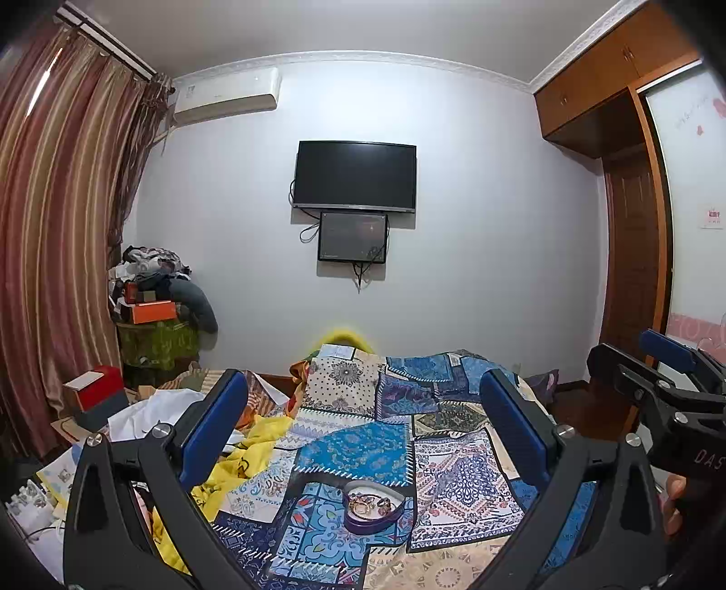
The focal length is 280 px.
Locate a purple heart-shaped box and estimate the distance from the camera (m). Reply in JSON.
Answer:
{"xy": [373, 507], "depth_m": 0.331}

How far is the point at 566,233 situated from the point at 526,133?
0.833 m

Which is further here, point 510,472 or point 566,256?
point 566,256

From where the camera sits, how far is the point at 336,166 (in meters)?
1.560

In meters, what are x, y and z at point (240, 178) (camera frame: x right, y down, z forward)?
(-0.821, -0.758, 1.618)

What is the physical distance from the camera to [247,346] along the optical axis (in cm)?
172.7

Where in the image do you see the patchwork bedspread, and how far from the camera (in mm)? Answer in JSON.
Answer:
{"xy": [359, 454], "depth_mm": 492}

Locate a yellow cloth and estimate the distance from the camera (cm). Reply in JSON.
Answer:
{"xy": [254, 454], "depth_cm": 51.2}

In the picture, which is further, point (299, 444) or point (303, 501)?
point (299, 444)

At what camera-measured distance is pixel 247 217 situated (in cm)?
164.5

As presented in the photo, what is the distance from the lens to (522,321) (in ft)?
5.734

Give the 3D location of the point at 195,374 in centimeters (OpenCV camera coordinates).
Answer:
(-78.0, 37.8, 108.5)

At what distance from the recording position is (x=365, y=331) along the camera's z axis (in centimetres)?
173.7

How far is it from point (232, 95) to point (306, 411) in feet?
6.479

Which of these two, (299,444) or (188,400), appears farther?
(188,400)

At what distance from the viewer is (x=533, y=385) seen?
1532 mm

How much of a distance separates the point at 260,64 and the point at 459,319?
2398 millimetres

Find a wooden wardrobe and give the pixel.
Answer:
[635, 227]

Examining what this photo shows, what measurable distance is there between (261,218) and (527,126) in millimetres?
2084

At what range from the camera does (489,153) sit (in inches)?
64.07

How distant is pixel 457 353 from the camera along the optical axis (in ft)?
3.582

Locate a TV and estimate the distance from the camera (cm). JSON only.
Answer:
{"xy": [355, 175], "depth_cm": 156.8}
